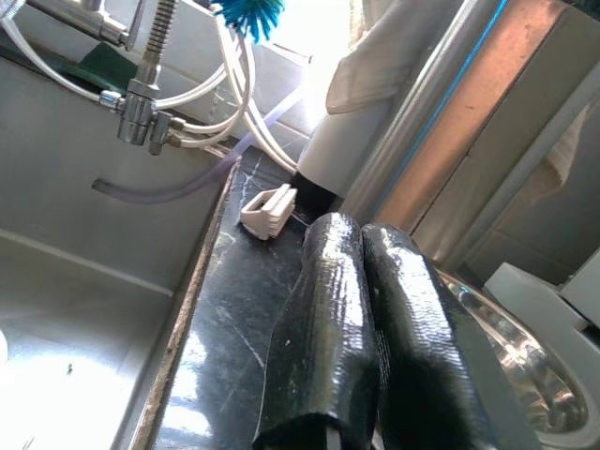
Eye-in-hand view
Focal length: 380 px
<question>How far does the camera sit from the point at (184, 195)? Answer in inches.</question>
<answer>approx. 18.7 inches</answer>
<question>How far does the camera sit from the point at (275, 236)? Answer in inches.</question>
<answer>approx. 12.0 inches</answer>
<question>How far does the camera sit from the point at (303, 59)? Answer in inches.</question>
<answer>approx. 19.1 inches</answer>
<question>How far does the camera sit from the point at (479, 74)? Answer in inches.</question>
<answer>approx. 9.8 inches</answer>
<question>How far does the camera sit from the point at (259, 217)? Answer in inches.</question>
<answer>approx. 11.8 inches</answer>
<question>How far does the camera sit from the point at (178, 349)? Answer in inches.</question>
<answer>approx. 6.8 inches</answer>
